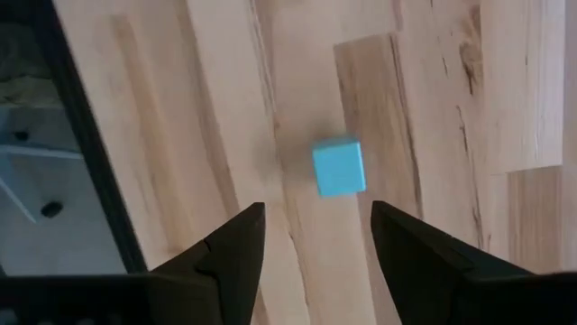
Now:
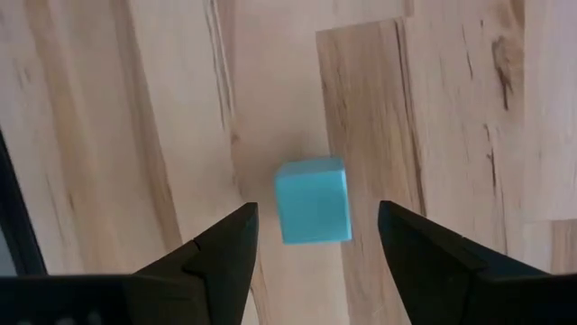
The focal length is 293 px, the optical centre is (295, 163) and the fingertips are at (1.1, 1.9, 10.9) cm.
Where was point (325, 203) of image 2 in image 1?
[346, 167]
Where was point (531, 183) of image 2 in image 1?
[492, 146]
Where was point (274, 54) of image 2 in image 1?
[303, 63]
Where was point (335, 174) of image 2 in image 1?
[352, 146]
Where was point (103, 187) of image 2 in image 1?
[177, 170]
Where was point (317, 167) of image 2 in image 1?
[339, 142]
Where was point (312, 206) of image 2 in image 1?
[337, 169]
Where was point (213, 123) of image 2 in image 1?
[259, 116]
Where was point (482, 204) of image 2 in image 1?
[458, 162]
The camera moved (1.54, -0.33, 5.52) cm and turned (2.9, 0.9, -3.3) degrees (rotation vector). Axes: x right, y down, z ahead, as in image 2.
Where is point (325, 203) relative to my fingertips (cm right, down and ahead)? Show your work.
In image 1: (346, 167)
Lens distortion: small
Corrected for the turn = (346, 167) rotated by (-2.9, -0.9, 3.3) degrees = (341, 185)
Parallax in y = 185 − 203 = -18 px
Pixels from centre = 185 − 163 = 22 px
Depth = (focal length × move down − pixels from centre × move ahead) / parallax = (293 × (-0.33) − 22 × 5.52) / (-18) = (-96.69 − 121.44) / (-18) = -218.13 / (-18) = 12.1 cm
Right of the camera = (x − centre x) × depth / focal length = (325 − 295) × 12.1 / 293 = 1.2 cm
Down from the camera = (y − centre y) × depth / focal length = (203 − 163) × 12.1 / 293 = 1.7 cm
From the fingertips = (right, down, depth) − fingertips = (1.2, 1.7, 12.1) − (1.1, 1.9, 10.9) = (0.1, -0.2, 1.2) cm
If I closed now, would that point be between the fingertips? maybe
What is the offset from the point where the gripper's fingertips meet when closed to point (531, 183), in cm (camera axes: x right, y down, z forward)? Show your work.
In image 1: (492, 146)
Lens distortion: small
Corrected for the turn = (492, 146) rotated by (-2.9, -0.9, 3.3) degrees = (485, 172)
Parallax in x = 485 − 531 = -46 px
Pixels from centre = 485 − 295 = 190 px
Depth = (focal length × move right − pixels from centre × move ahead) / parallax = (293 × 1.54 − 190 × 5.52) / (-46) = (451.22 − 1048.8) / (-46) = -597.58 / (-46) = 13.0 cm
Right of the camera = (x − centre x) × depth / focal length = (531 − 295) × 13.0 / 293 = 10.5 cm
Down from the camera = (y − centre y) × depth / focal length = (183 − 163) × 13.0 / 293 = 0.9 cm
From the fingertips = (right, down, depth) − fingertips = (10.5, 0.9, 13.0) − (1.1, 1.9, 10.9) = (9.4, -1.0, 2.1) cm
If I closed now, would that point be between the fingertips? no
